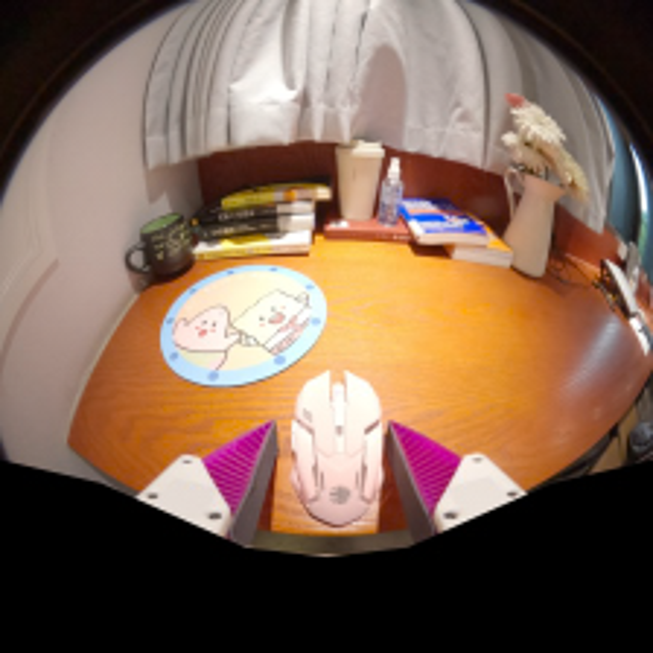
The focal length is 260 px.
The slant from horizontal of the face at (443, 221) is 7°.
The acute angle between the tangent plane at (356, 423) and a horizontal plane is 12°.
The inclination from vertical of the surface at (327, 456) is 78°.
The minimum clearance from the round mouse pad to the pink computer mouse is 1.7 in.
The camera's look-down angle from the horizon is 44°.
